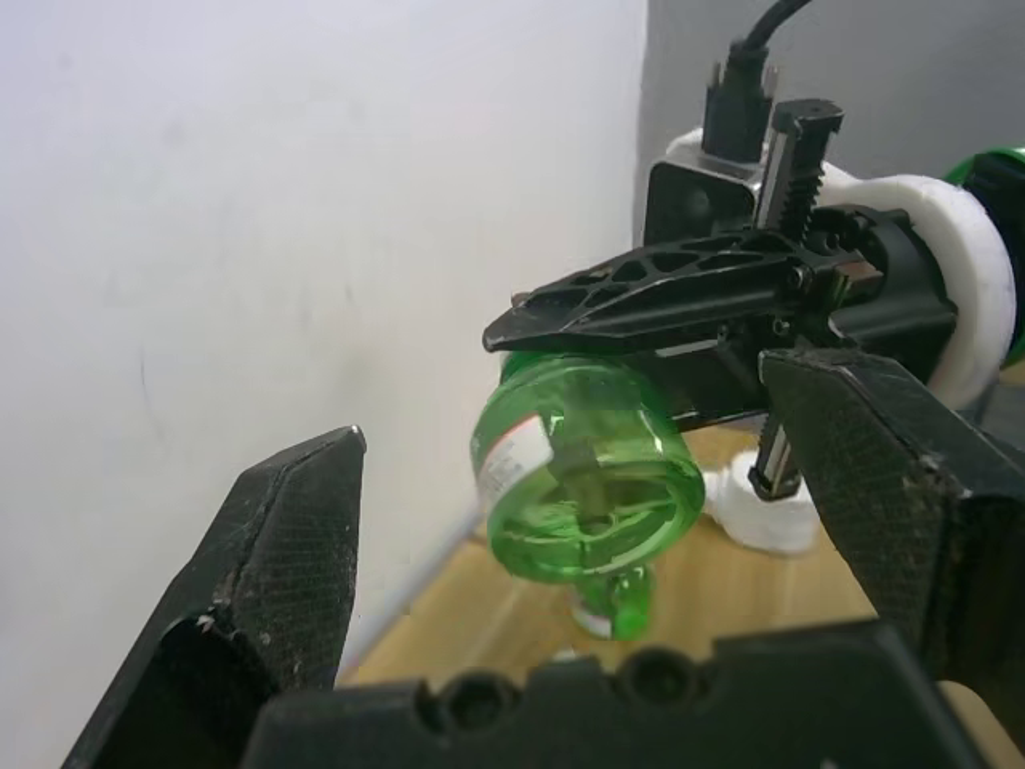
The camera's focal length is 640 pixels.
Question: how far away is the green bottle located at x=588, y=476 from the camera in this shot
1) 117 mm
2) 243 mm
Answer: 1

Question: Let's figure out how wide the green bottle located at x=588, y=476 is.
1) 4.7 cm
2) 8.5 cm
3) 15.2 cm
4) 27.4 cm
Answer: 1

